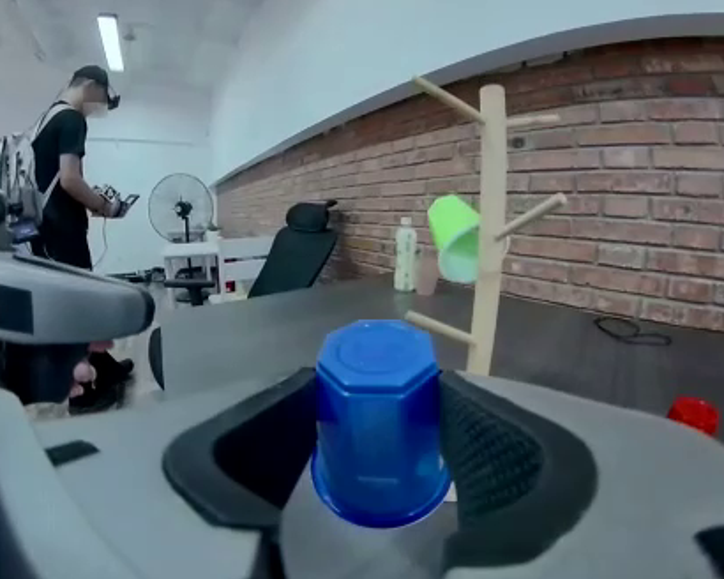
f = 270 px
> Does the spot at 255,334 appear deeper in the image than the blue cup @ 382,424? (Y/N)
Y
> Do you think the spot at 511,253 or the spot at 472,465 is closer to the camera? Answer in a sentence.
The spot at 472,465 sits closer.
> What is the distance between the camera and the spot at 193,225? Tell me briefly.
About 2973 millimeters from the camera.
